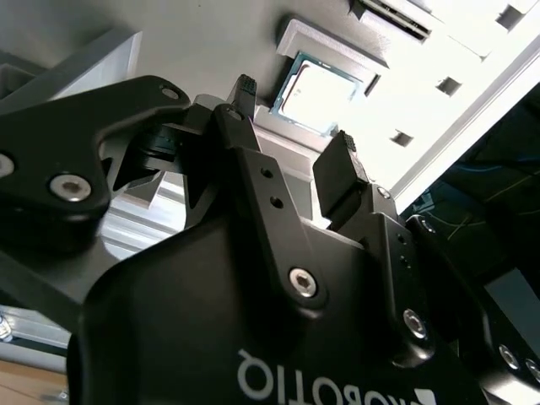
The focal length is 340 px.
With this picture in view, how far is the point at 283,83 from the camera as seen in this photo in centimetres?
17.6

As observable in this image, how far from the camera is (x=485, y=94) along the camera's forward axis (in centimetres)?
19.2

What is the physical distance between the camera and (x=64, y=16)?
16.9 cm

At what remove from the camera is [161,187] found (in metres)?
0.252

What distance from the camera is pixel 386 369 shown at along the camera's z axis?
0.072m

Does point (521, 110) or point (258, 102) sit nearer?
point (258, 102)

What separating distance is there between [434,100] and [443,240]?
10.9 cm

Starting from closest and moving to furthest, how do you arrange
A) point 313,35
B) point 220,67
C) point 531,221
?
point 313,35 < point 220,67 < point 531,221

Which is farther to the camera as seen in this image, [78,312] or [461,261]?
[461,261]

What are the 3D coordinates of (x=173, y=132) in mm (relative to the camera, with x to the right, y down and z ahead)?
(-30, -21, 105)

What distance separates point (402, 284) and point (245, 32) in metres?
0.144

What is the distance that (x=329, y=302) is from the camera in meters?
0.078

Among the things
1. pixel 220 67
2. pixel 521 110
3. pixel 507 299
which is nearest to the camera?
pixel 220 67

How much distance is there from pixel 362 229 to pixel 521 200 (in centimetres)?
145.0

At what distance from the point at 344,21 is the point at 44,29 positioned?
0.156 meters

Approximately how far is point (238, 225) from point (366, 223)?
0.163ft

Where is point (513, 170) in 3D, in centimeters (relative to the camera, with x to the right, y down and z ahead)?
(84.6, -10.8, 114.0)

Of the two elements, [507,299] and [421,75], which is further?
[507,299]

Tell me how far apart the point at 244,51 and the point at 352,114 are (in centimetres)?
7.2

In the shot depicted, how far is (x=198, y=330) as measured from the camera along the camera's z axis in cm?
5.9

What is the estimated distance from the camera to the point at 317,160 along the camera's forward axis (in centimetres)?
16.3

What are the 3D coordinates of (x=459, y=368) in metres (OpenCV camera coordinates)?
(0.049, 0.043, 0.084)

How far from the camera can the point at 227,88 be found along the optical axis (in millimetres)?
190
